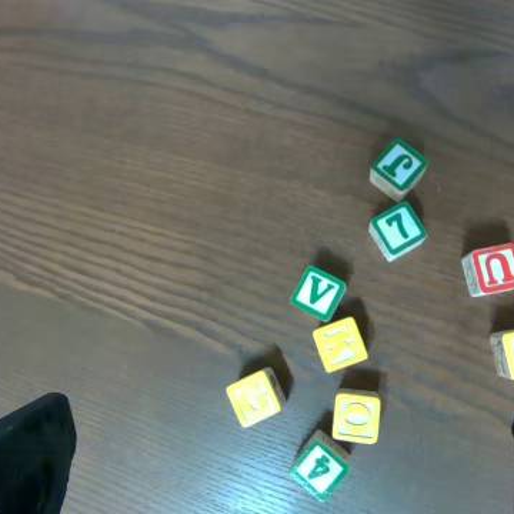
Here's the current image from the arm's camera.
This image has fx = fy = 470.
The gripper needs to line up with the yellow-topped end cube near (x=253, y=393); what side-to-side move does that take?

Compared with the fingertips, the yellow-topped end cube near (x=253, y=393) sits off to the side by 25 millimetres to the left.

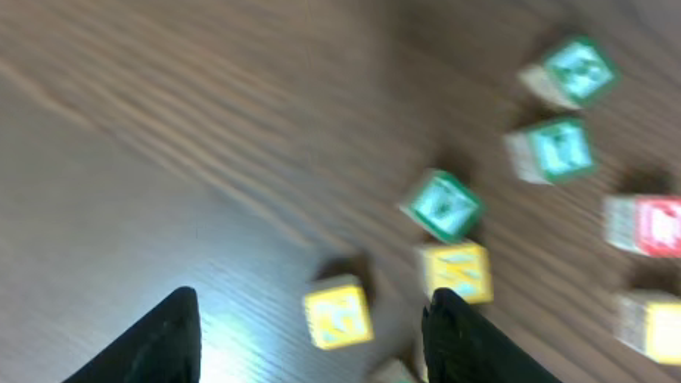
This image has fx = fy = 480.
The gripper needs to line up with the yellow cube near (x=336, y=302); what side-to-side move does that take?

Compared with the fingertips, the yellow cube near (x=336, y=302) sits off to the side by 16 millimetres to the right.

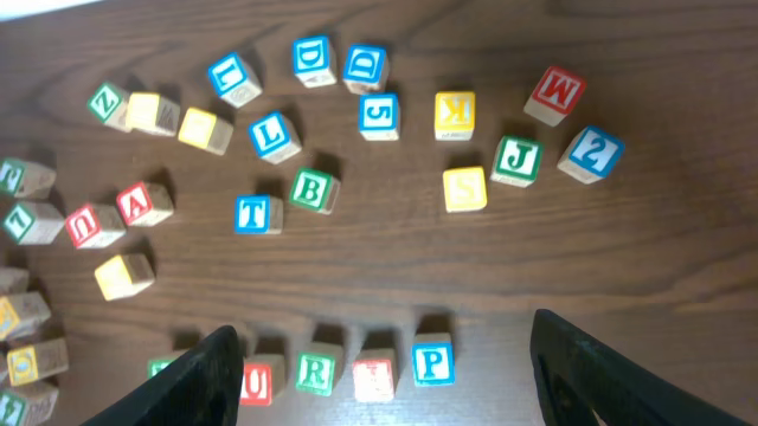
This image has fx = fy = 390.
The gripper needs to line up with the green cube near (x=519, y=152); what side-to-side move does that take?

Compared with the fingertips, the green cube near (x=519, y=152) sits off to the side by 106 millimetres to the right.

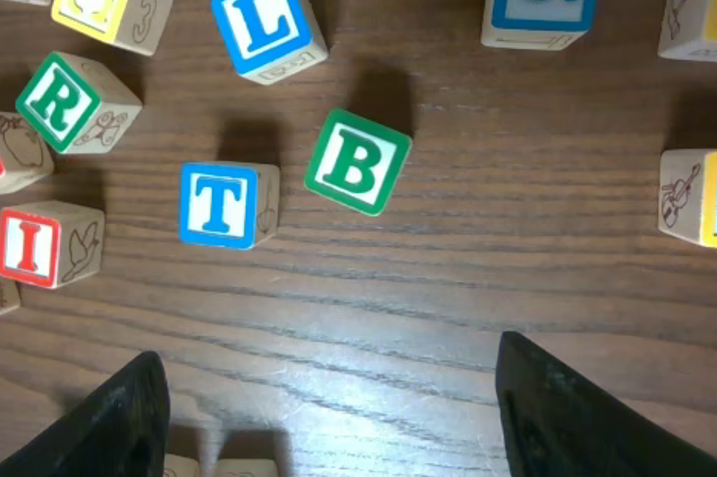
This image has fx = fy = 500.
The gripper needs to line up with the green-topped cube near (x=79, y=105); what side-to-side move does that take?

Compared with the fingertips, the green-topped cube near (x=79, y=105) sits off to the side by 94 millimetres to the left.

